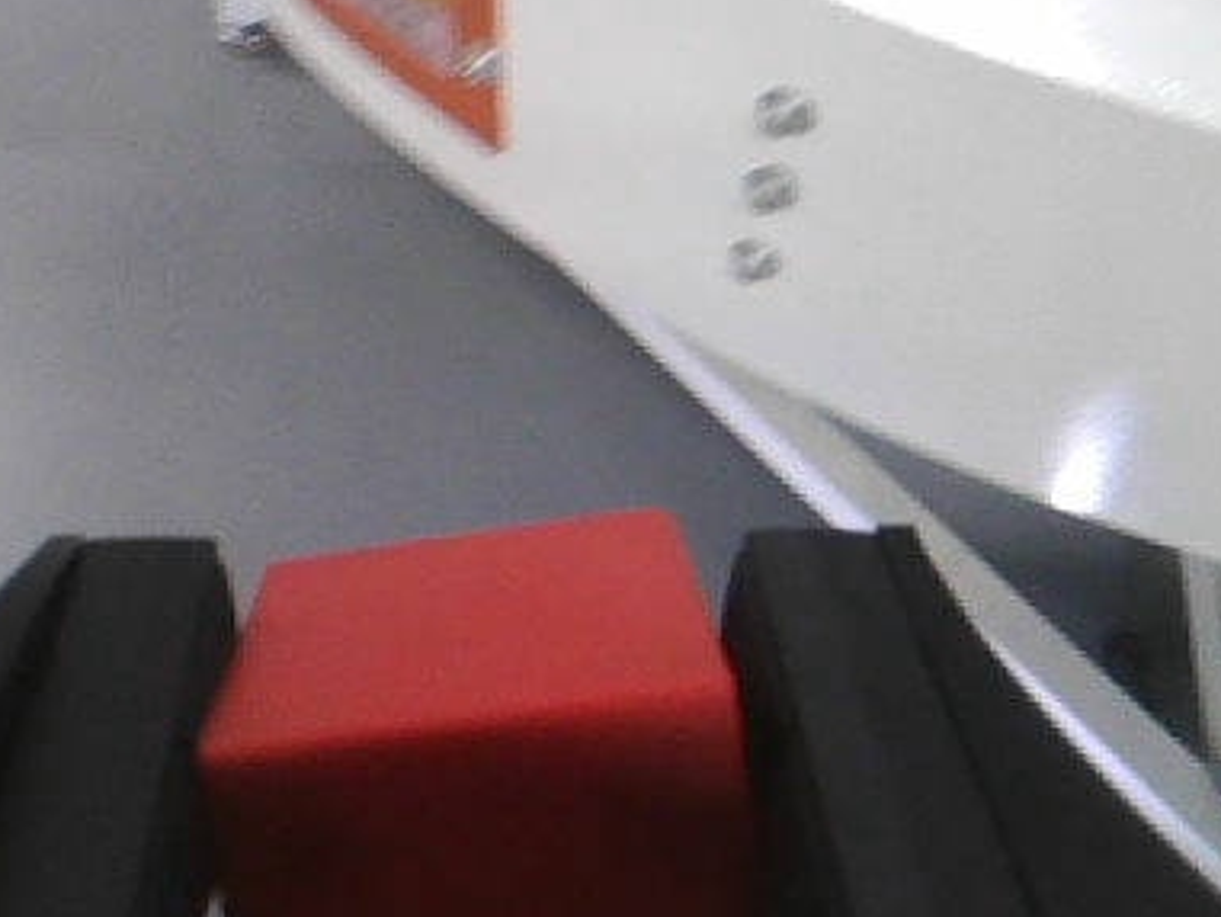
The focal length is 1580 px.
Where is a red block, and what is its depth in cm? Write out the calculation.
Pixel: (475, 742)
Edge pixels: (219, 848), (744, 789)
Apparent span = √((744 - 219)² + (848 - 789)²) = 528 px
Actual span ≈ 3.3 cm
Depth = focal length × actual span / apparent span = 1580 × 3.3 / 528 = 9.9 cm
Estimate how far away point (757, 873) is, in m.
0.101
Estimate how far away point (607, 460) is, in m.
1.262
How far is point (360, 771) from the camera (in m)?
0.097
